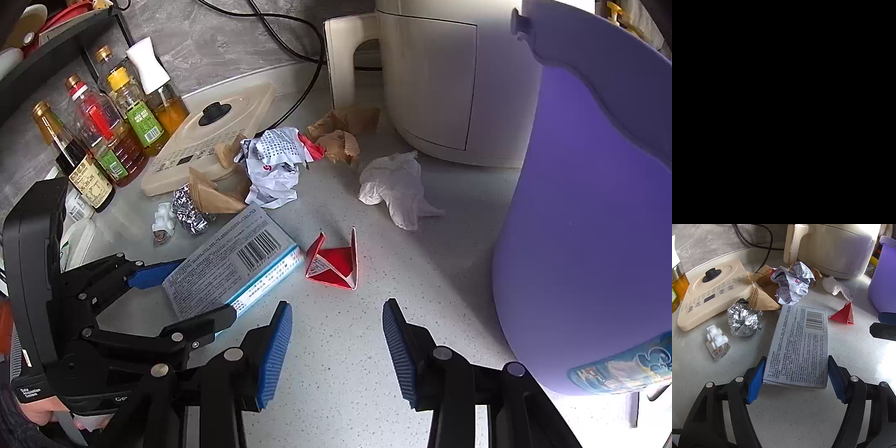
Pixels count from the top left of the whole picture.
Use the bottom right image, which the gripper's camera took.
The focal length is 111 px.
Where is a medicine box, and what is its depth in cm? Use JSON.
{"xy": [797, 347], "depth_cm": 11.5}
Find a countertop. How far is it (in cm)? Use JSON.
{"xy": [796, 416], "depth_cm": 9.2}
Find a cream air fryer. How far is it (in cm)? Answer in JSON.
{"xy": [832, 243], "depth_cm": 17.4}
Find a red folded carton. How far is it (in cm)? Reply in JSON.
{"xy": [843, 314], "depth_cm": 15.7}
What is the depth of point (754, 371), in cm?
8.7
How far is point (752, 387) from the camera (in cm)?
7.1
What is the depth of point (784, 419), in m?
0.09
